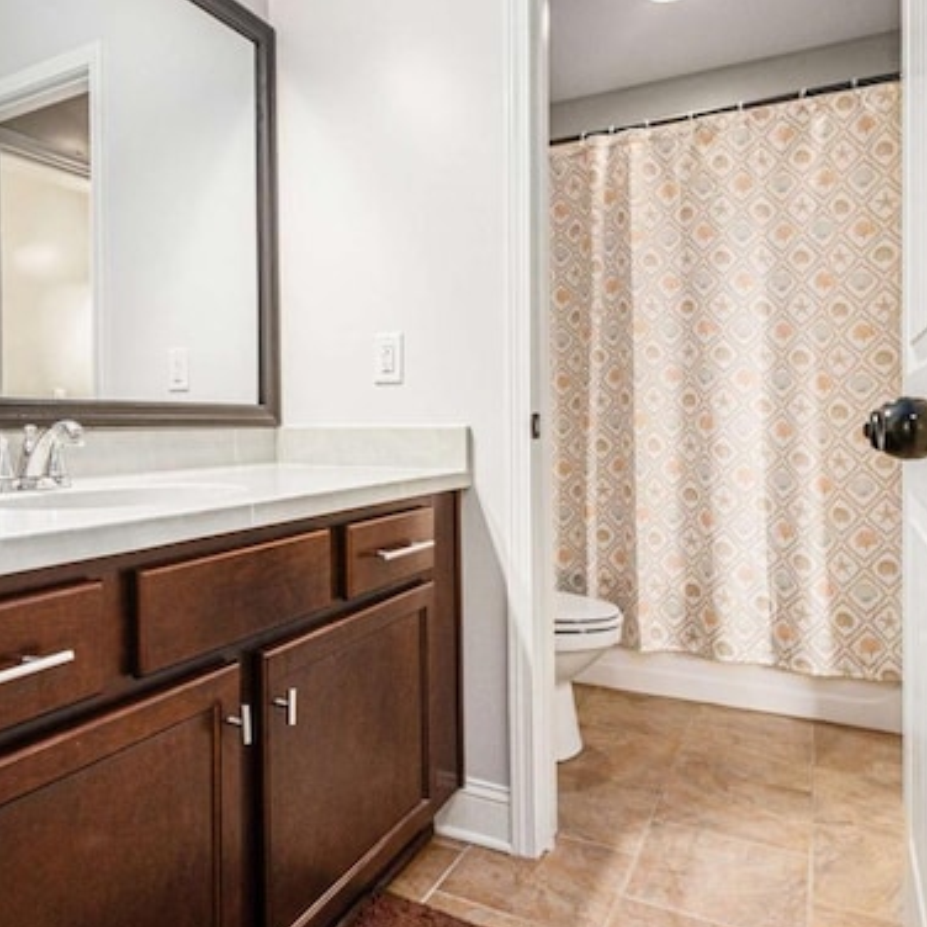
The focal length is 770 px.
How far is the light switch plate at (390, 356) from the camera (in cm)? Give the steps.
Edges: (388, 333), (388, 385)
True span ≈ 12.5 cm
Apparent span = 385 − 333 = 52 px
Depth = focal length × true span ÷ apparent span = 770 × 12.5 ÷ 52 = 185.1 cm
